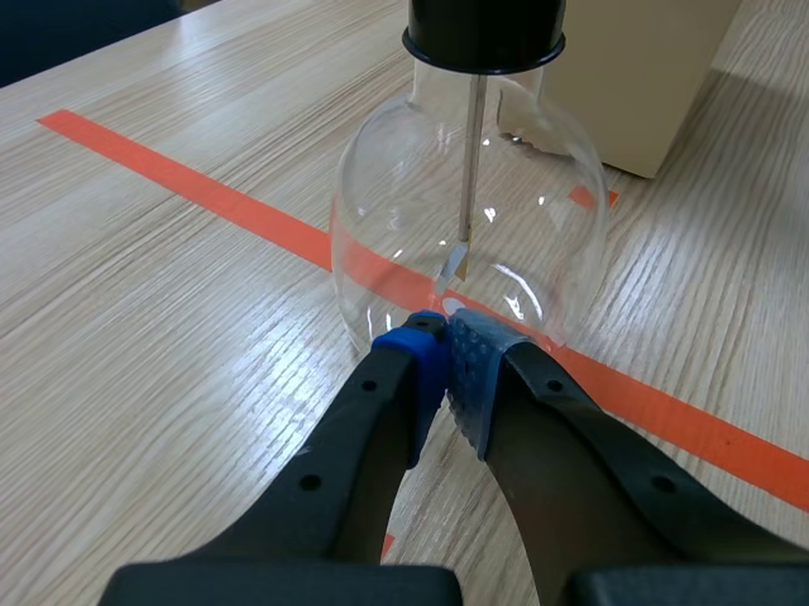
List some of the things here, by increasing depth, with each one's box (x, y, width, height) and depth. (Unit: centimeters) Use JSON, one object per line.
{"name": "orange tape strip", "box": [39, 110, 770, 401], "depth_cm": 17.0}
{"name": "cardboard box", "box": [501, 0, 240, 177], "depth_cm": 24.5}

